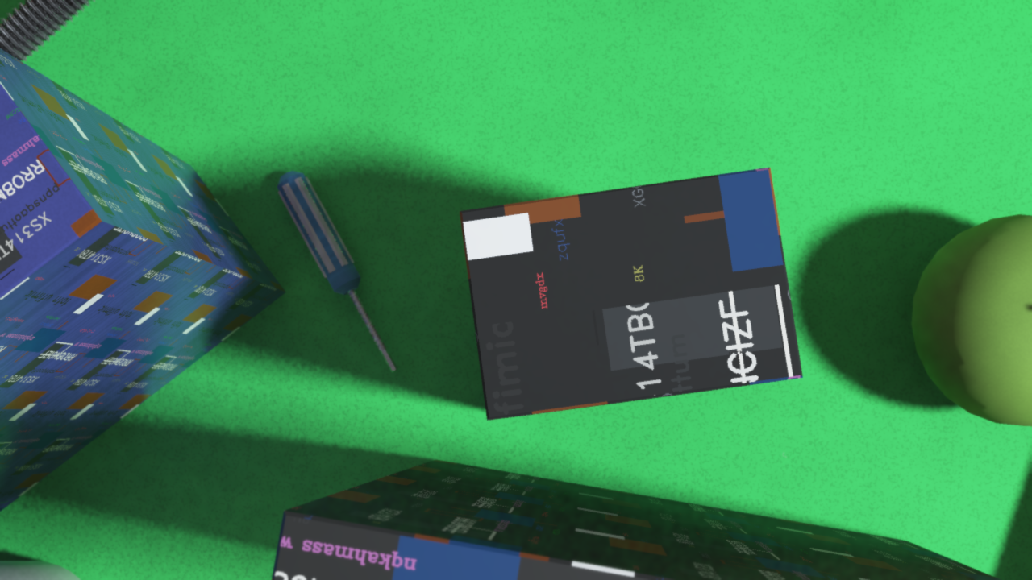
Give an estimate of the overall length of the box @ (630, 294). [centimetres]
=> Approx. 9.5 cm.
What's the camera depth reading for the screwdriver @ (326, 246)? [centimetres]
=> Approx. 55.5 cm.
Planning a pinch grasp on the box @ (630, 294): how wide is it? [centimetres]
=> Approx. 6.4 cm.
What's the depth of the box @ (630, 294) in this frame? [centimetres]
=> Approx. 39.7 cm.
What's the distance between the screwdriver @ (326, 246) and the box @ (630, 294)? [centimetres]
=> Approx. 19.7 cm.
